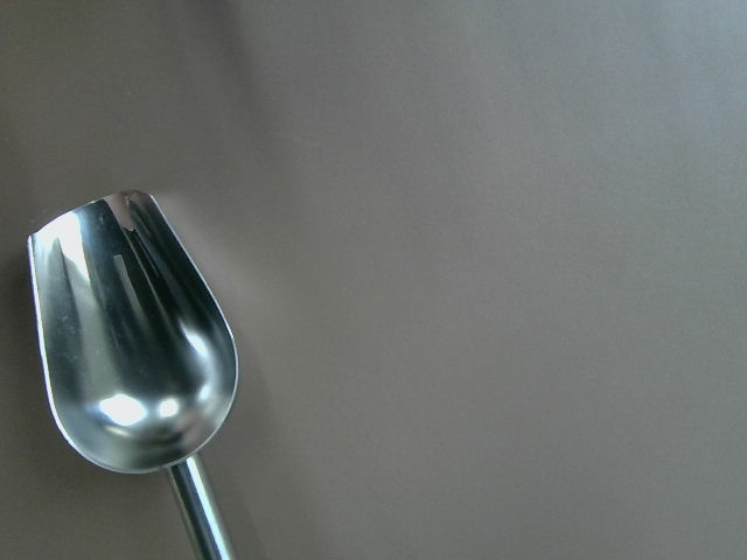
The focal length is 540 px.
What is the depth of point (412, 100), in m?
0.303
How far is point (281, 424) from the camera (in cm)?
31.3
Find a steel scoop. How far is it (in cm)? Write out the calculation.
Position in the image: (135, 338)
Endpoints: (48, 396), (235, 365)
Size in the image = sqrt((235 - 48)^2 + (396 - 365)^2) = 190 px
Real size ≈ 9.4 cm
Distance from the camera = focal length * real size / size in the image = 540 * 9.4 / 190 = 26.7 cm
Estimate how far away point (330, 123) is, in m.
0.302
